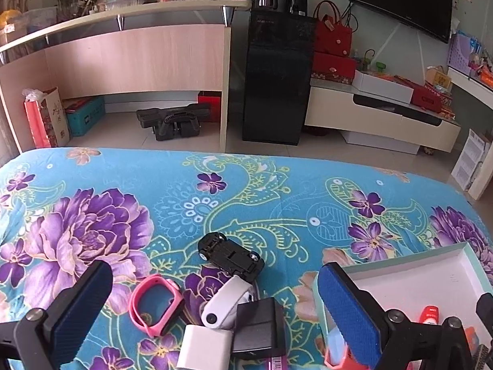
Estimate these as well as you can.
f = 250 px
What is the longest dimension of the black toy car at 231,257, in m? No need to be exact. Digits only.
0.07
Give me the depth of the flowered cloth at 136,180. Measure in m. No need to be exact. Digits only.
0.37
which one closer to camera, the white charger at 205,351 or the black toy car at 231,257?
white charger
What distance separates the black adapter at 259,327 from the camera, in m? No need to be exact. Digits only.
0.18
